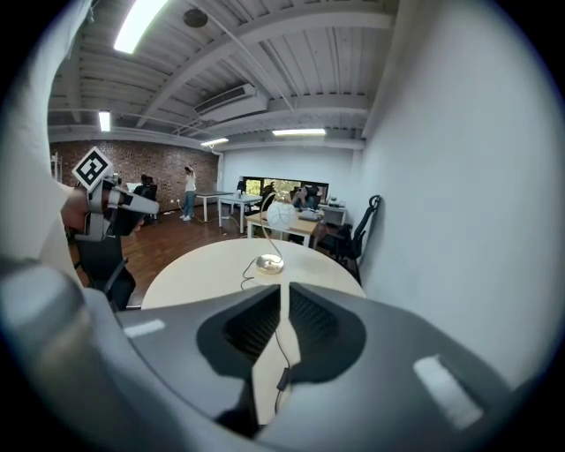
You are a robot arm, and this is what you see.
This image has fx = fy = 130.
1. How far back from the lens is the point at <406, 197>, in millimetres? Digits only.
788
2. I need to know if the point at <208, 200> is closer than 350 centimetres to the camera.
No
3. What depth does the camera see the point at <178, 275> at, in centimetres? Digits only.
50.3
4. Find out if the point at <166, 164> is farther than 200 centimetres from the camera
Yes
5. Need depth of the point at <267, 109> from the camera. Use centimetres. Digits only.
224.2
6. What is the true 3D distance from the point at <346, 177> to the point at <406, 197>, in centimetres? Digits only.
310.3
